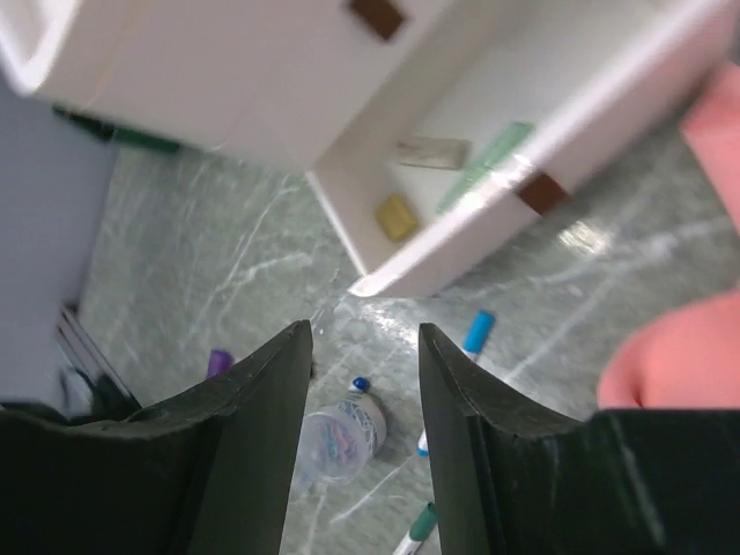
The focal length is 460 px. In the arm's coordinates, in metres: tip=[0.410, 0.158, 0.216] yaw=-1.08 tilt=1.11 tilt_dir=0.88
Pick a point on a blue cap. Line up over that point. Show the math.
Blue cap: at (483, 323)
Spot straight below the gripper: (551, 326)
Offset right in the image ≈ -0.046 m
Offset up in the image ≈ 0.002 m
Image right, in the arm's axes = (cos(yaw), sin(yaw)) = (cos(-1.08), sin(-1.08)) = (0.471, -0.882)
Image up, in the arm's axes = (-sin(yaw), cos(yaw)) = (0.882, 0.471)
Move = offset right × image right + offset up × image up = -0.046 × (0.471, -0.882) + 0.002 × (0.882, 0.471) = (-0.020, 0.042) m
Goal = tip + move = (0.410, 0.158) + (-0.020, 0.042) = (0.390, 0.200) m
Length of the move = √((-0.020)² + 0.042²) = 0.047 m
Lined up before moving (within 0.02 m)? 0.047 ≥ 0.02, so no
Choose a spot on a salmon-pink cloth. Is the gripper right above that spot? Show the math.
Salmon-pink cloth: at (679, 363)
Spot straight below the gripper: (551, 326)
Offset right in the image ≈ 0.073 m
Offset up in the image ≈ -0.020 m
Image right, in the arm's axes = (cos(yaw), sin(yaw)) = (cos(-1.08), sin(-1.08)) = (0.471, -0.882)
Image up, in the arm's axes = (-sin(yaw), cos(yaw)) = (0.882, 0.471)
Move = offset right × image right + offset up × image up = 0.073 × (0.471, -0.882) + (-0.020) × (0.882, 0.471) = (0.017, -0.074) m
Goal = tip + move = (0.410, 0.158) + (0.017, -0.074) = (0.427, 0.084) m
Length of the move = √(0.017² + (-0.074)²) = 0.076 m
Lined up (within 0.02 m)? 0.076 ≥ 0.02, so no
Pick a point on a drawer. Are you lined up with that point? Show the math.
Drawer: at (584, 69)
Spot straight below the gripper: (551, 326)
Offset right in the image ≈ 0.030 m
Offset up in the image ≈ 0.172 m
Image right, in the arm's axes = (cos(yaw), sin(yaw)) = (cos(-1.08), sin(-1.08)) = (0.471, -0.882)
Image up, in the arm's axes = (-sin(yaw), cos(yaw)) = (0.882, 0.471)
Move = offset right × image right + offset up × image up = 0.030 × (0.471, -0.882) + 0.172 × (0.882, 0.471) = (0.166, 0.055) m
Goal = tip + move = (0.410, 0.158) + (0.166, 0.055) = (0.576, 0.213) m
Length of the move = √(0.166² + 0.055²) = 0.175 m
Lined up (within 0.02 m)? 0.175 ≥ 0.02, so no
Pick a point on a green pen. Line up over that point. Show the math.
Green pen: at (420, 531)
Spot straight below the gripper: (551, 326)
Offset right in the image ≈ -0.101 m
Offset up in the image ≈ -0.158 m
Image right, in the arm's axes = (cos(yaw), sin(yaw)) = (cos(-1.08), sin(-1.08)) = (0.471, -0.882)
Image up, in the arm's axes = (-sin(yaw), cos(yaw)) = (0.882, 0.471)
Move = offset right × image right + offset up × image up = -0.101 × (0.471, -0.882) + (-0.158) × (0.882, 0.471) = (-0.187, 0.015) m
Goal = tip + move = (0.410, 0.158) + (-0.187, 0.015) = (0.223, 0.173) m
Length of the move = √((-0.187)² + 0.015²) = 0.188 m
Lined up before moving (within 0.02 m)? 0.188 ≥ 0.02, so no
